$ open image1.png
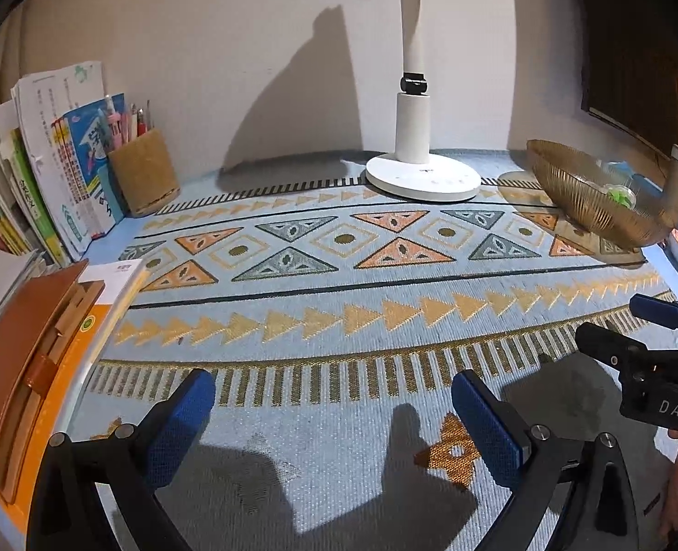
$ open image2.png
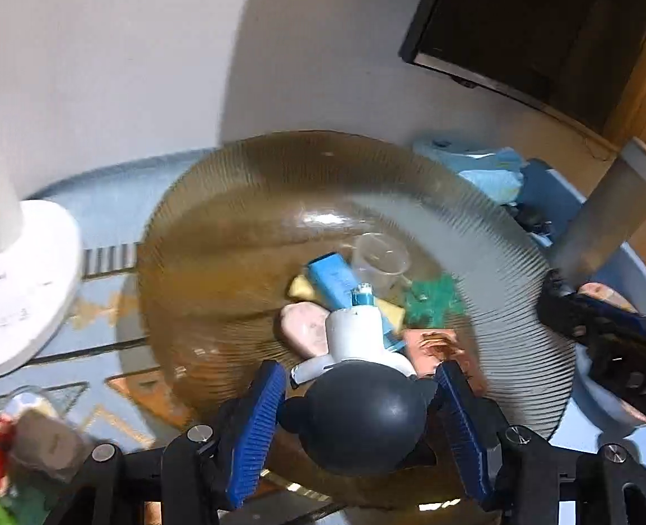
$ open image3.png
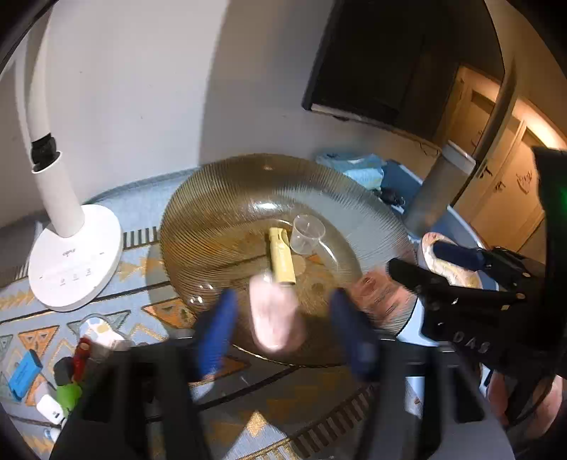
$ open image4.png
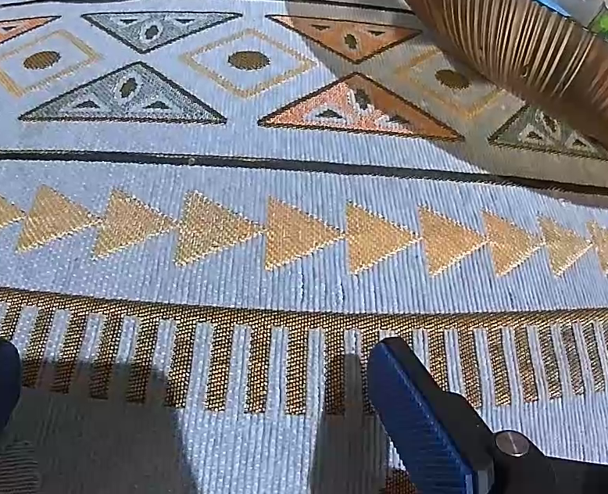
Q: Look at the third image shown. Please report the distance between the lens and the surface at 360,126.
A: around 39.9 centimeters
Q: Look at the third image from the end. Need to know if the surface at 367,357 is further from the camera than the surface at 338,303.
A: no
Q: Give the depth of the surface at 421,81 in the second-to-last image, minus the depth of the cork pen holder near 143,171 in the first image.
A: -8.4 centimeters
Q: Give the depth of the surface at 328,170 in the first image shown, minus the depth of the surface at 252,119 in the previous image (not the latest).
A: 9.8 centimeters
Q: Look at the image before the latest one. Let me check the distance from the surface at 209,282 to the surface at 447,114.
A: around 57.2 centimeters
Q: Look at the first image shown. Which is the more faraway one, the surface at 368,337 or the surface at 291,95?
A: the surface at 291,95
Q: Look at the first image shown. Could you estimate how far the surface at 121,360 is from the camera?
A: around 15.6 centimeters
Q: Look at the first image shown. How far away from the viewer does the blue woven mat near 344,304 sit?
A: around 19.3 centimeters
